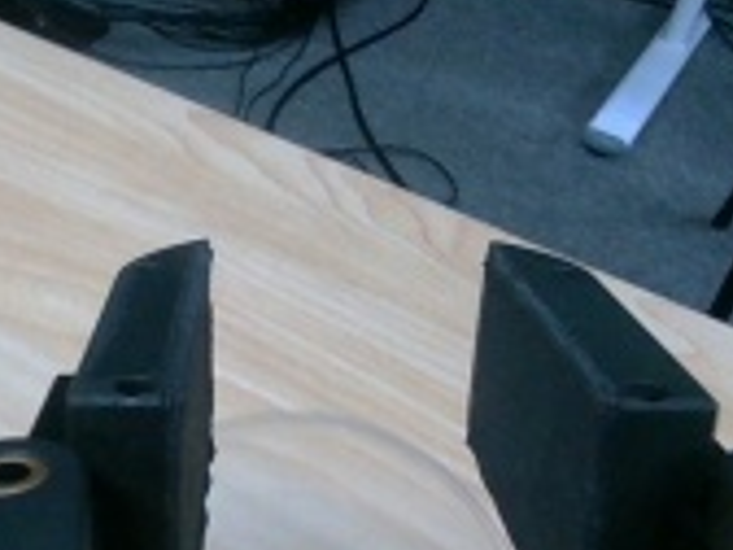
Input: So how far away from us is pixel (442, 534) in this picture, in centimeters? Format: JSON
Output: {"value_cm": 26.7}
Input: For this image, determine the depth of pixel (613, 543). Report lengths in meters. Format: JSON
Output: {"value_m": 0.079}
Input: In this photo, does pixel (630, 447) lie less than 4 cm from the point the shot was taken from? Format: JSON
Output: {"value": false}
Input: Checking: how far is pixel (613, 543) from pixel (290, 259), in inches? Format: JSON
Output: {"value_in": 10.5}
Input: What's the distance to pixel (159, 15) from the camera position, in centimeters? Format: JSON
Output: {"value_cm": 160.7}
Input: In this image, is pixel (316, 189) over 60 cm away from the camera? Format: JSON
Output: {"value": false}
